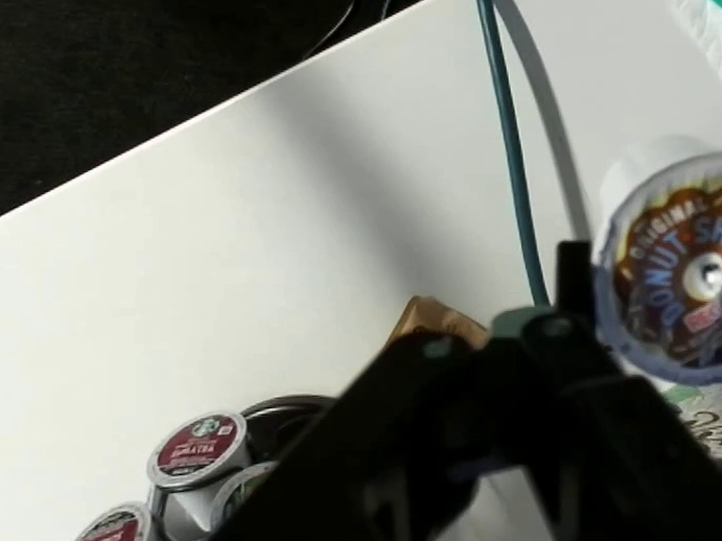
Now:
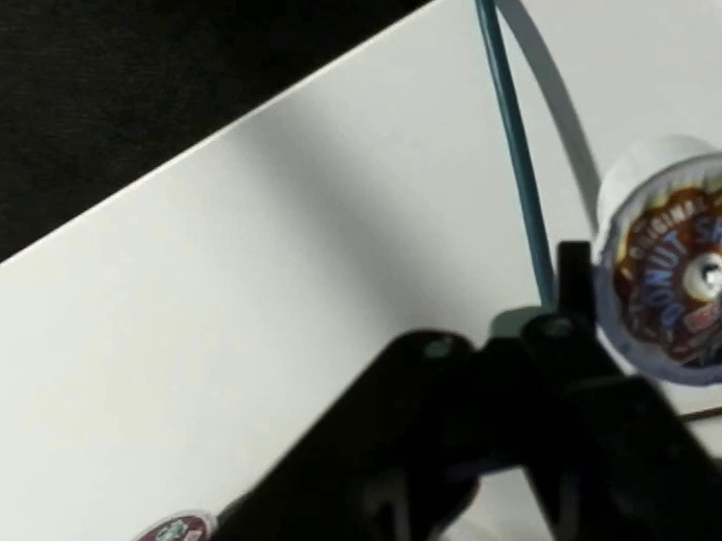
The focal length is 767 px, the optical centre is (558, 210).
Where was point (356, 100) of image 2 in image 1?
[367, 74]
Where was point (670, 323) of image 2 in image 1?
moved
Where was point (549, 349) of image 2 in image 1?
on the gripper
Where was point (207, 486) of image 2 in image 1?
[220, 395]
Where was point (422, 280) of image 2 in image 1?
[416, 227]
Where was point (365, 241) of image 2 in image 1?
[368, 193]
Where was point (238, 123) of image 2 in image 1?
[261, 88]
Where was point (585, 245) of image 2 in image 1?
on the gripper
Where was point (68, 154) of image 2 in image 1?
[3, 98]
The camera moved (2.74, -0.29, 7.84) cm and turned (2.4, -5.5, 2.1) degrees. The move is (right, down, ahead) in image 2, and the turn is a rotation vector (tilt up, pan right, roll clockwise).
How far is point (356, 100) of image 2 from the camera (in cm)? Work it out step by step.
Same point in image 1: (367, 74)
Lens distortion: small
With the camera's turn undone = (367, 74) rotated by (-2.4, 5.5, -2.1) degrees = (440, 115)
Shift in x = 440 − 356 = 84 px
Pixels from centre = 440 − 558 = -118 px
Depth = (focal length × move right − pixels from centre × move ahead) ÷ shift = (767 × 2.74 − (-118) × 7.84) ÷ 84 = (2101.58 − (-925.12)) ÷ 84 = 3026.7 ÷ 84 = 36.0 cm
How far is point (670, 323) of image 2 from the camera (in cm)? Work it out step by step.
Same point in image 1: it moved, so can't triangulate
Depth by eye ≈ 15.8 cm
